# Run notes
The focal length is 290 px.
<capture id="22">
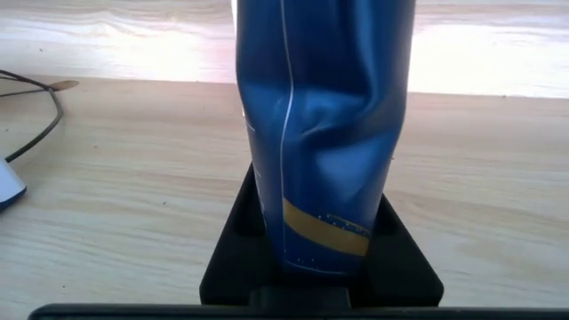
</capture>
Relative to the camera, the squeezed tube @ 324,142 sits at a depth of 0.055 m.
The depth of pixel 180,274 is 0.204 m.
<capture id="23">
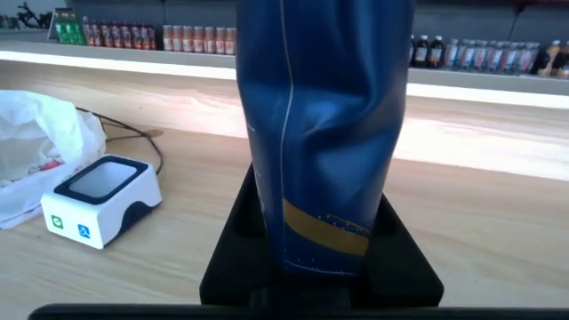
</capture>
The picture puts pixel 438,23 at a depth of 1.770 m.
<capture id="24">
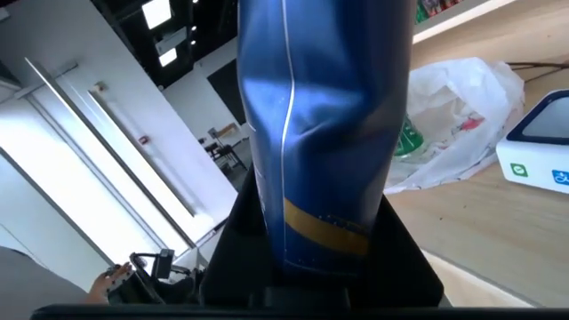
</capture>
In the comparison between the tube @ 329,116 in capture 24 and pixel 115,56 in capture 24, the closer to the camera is the tube @ 329,116 in capture 24.
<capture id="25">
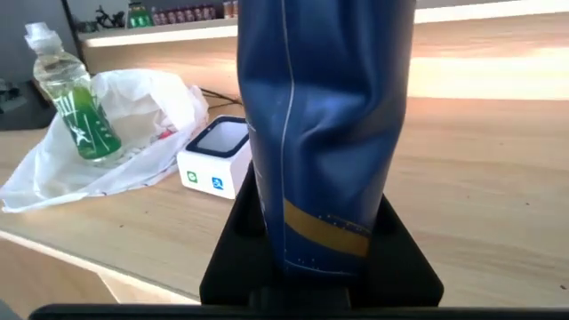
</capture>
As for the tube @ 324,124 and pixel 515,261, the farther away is pixel 515,261.
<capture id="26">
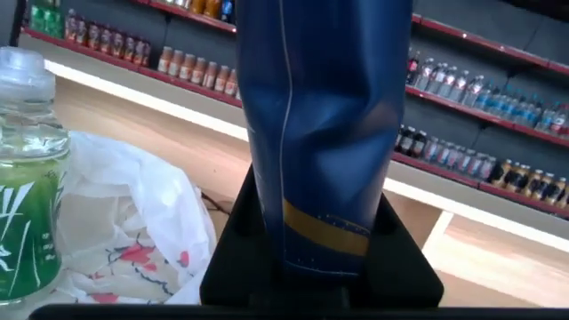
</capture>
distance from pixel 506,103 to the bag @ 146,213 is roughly 2.264 m
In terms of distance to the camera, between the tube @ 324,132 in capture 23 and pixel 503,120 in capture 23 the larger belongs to pixel 503,120 in capture 23.
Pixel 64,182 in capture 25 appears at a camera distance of 0.499 m.
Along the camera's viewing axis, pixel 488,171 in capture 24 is 0.439 m out.
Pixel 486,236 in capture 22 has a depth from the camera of 0.218 m.
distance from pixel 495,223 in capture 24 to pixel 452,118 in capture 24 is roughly 0.334 m
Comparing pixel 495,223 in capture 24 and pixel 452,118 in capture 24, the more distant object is pixel 452,118 in capture 24.
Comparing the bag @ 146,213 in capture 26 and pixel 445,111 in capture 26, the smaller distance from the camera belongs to the bag @ 146,213 in capture 26.
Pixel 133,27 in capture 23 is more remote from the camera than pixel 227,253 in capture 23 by 1.862 m.
